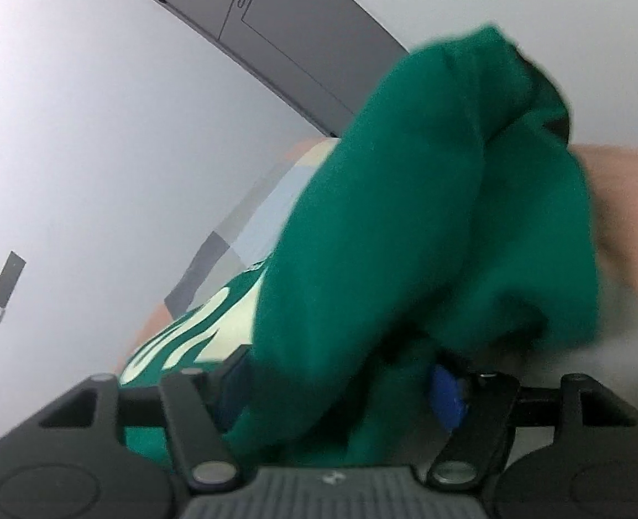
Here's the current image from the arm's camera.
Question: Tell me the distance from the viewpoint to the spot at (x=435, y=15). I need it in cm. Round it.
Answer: Estimated at 80 centimetres.

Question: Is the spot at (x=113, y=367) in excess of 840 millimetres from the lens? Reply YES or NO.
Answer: YES

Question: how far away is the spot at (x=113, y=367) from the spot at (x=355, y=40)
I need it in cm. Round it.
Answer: Around 166 centimetres.

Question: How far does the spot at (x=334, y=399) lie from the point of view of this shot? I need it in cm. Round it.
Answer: Roughly 12 centimetres from the viewpoint.

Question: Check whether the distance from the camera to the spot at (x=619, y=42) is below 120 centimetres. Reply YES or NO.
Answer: YES

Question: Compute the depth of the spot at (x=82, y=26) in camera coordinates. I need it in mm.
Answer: Somewhere near 1376 millimetres.

